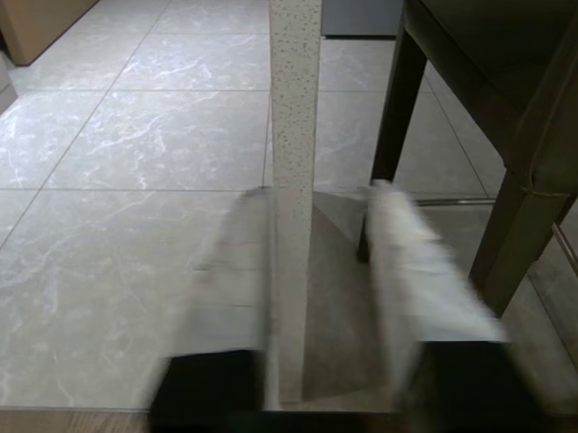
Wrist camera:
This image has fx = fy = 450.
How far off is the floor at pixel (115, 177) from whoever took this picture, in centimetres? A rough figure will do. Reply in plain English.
In camera coordinates, the floor at pixel (115, 177) has a depth of 123 cm.

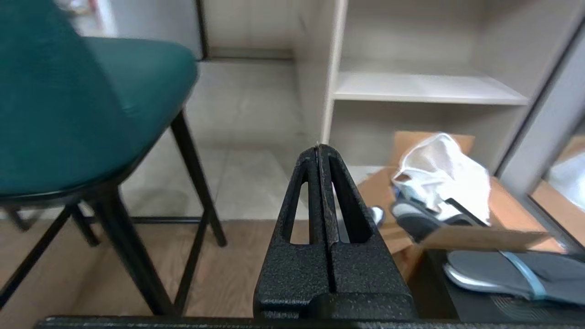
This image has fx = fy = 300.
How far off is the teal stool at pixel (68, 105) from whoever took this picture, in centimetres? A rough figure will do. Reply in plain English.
In camera coordinates, the teal stool at pixel (68, 105) has a depth of 26 cm.

